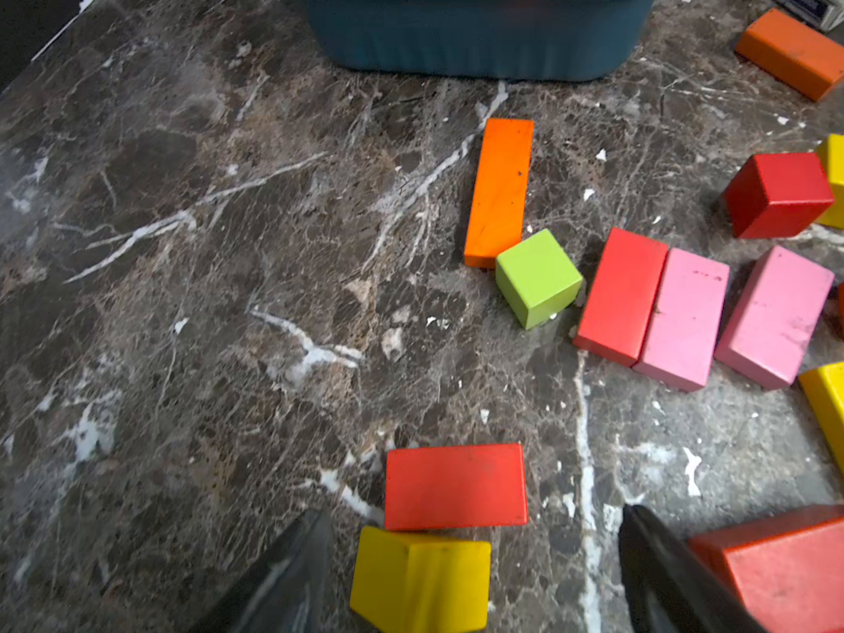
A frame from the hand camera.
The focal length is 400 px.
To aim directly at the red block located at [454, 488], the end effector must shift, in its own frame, down.
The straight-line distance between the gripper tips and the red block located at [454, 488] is 7.7 centimeters.
